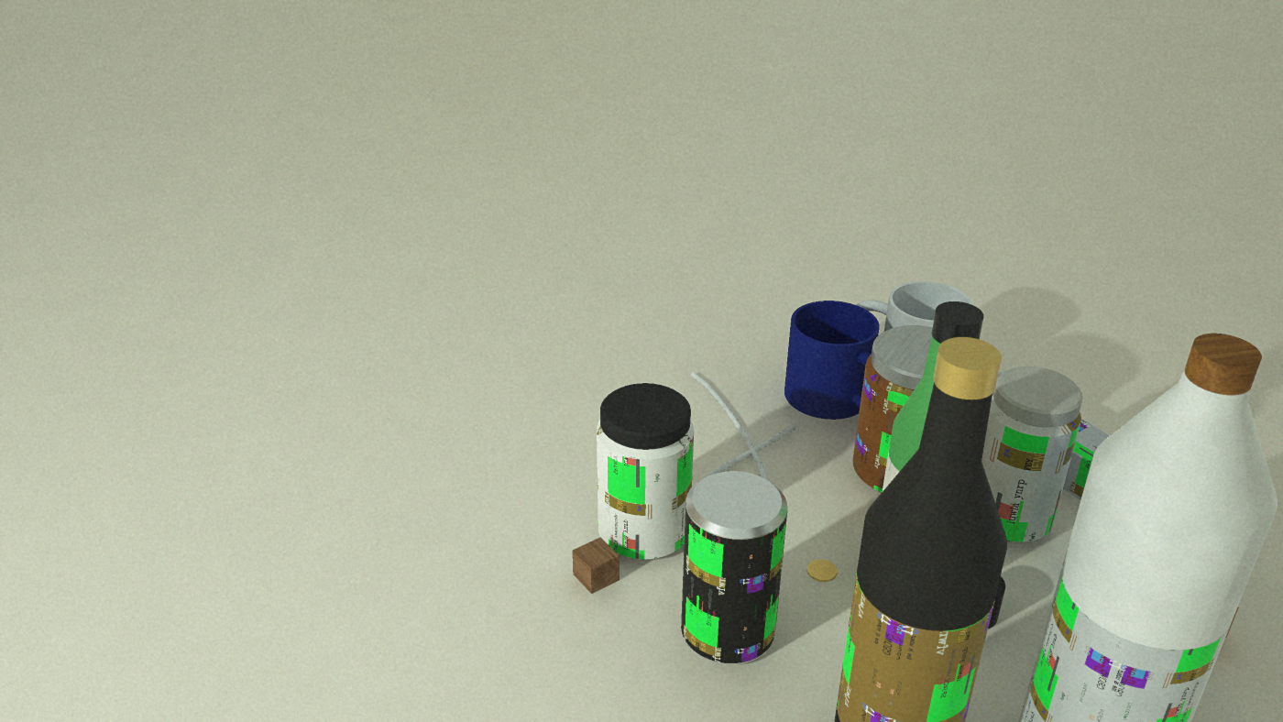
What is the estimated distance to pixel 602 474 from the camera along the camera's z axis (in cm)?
83.9

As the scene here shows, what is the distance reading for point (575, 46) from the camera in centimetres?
189.6

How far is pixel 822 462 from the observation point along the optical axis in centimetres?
97.0

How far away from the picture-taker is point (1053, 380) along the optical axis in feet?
2.786

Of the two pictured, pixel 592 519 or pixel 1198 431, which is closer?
pixel 1198 431

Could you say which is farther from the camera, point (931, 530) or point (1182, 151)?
point (1182, 151)

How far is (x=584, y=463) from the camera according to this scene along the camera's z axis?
967 mm

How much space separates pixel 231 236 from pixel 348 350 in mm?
303

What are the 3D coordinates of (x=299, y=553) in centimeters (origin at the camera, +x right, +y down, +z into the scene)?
(-26.1, 14.7, 87.1)

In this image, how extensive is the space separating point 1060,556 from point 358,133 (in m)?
1.098

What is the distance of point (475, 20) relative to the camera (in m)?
2.011

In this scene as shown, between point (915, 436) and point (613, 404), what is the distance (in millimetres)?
215

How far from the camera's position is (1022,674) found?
0.777 meters

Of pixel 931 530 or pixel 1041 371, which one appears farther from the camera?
pixel 1041 371

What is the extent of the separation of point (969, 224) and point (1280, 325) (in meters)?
0.347

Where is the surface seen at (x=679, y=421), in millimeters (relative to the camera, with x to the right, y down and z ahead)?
(27, 43, 813)

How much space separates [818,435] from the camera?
1.002m
